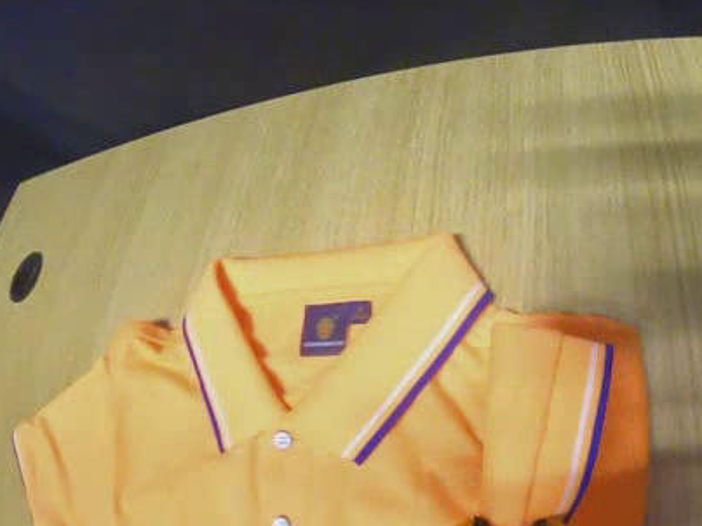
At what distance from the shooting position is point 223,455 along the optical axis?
0.873 feet

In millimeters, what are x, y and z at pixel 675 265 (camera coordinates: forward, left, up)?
(214, -141, 0)

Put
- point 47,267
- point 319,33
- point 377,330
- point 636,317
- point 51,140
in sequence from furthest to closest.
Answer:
1. point 51,140
2. point 47,267
3. point 319,33
4. point 377,330
5. point 636,317

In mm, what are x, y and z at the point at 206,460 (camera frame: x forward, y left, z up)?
(269, 81, -113)

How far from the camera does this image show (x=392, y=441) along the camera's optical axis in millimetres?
230

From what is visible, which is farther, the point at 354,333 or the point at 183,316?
the point at 183,316

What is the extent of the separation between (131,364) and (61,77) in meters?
0.285

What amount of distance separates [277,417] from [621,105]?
26.0 centimetres

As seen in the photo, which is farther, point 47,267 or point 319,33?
point 47,267

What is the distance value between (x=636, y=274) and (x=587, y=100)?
0.128 meters

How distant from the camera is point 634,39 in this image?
0.287 meters

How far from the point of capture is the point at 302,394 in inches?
10.39

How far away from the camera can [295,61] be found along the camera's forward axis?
1.220 feet

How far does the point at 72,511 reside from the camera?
0.305 metres

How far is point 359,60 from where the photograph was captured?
1.189 feet

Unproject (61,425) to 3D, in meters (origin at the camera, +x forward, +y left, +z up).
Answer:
(0.344, 0.214, -0.122)

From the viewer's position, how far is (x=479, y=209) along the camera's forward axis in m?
0.279

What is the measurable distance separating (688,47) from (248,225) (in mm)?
302

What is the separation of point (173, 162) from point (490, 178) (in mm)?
275

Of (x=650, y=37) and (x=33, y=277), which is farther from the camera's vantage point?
(x=33, y=277)

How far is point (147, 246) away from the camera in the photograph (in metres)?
0.398

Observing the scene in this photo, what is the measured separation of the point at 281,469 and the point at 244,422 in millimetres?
35

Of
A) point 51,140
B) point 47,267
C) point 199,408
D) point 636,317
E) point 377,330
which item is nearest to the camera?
point 636,317
